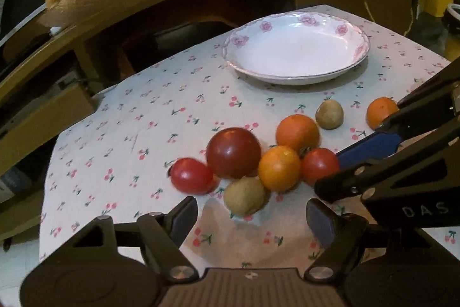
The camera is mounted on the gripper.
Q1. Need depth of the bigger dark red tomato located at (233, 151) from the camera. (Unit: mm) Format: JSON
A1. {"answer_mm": 165}

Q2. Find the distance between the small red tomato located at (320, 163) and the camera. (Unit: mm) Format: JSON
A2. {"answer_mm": 155}

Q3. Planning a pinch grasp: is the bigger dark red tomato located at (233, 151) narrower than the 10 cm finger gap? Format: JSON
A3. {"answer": true}

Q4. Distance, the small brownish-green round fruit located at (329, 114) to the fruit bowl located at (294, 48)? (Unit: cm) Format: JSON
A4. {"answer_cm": 14.6}

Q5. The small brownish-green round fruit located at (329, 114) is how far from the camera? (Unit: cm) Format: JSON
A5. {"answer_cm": 19.5}

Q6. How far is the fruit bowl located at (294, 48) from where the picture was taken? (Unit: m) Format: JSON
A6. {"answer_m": 0.296}

